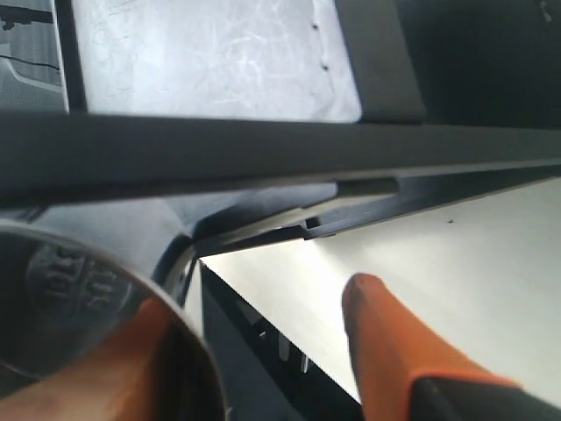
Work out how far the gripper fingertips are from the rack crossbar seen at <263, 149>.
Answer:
Close to 5.9cm.
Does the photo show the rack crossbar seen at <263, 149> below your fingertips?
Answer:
No.
